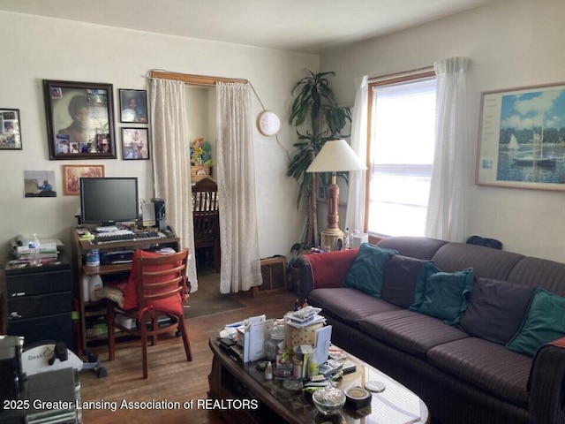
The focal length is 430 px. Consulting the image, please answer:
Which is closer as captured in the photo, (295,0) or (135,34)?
(295,0)

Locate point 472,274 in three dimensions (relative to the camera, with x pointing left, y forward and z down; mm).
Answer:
(-1218, 2748, 398)

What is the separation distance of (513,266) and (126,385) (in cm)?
258

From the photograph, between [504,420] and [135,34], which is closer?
[504,420]

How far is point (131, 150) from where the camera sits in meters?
3.88

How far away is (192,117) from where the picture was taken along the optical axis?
6520 millimetres

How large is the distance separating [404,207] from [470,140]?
87cm

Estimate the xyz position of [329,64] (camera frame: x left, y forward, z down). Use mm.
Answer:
(-515, 4680, -1602)

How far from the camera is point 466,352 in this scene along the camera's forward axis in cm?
226

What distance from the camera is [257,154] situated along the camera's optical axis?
179 inches

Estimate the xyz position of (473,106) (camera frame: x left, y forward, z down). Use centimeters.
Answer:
(-144, 323, -79)

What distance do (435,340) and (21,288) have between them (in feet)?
8.89

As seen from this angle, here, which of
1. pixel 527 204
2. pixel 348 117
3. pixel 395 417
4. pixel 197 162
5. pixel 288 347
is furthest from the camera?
pixel 197 162

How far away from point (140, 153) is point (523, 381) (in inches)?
132

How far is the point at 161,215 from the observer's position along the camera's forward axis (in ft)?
11.9

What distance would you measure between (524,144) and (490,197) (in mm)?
439

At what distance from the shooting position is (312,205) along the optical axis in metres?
4.74

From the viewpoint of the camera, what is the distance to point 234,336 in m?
2.41

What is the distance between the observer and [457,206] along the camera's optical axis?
3.28 metres

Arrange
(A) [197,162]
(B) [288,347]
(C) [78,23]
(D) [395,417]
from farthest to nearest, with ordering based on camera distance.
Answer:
(A) [197,162], (C) [78,23], (B) [288,347], (D) [395,417]

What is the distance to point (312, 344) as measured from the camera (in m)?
2.06

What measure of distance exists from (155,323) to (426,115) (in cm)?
271

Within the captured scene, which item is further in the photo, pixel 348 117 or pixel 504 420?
pixel 348 117
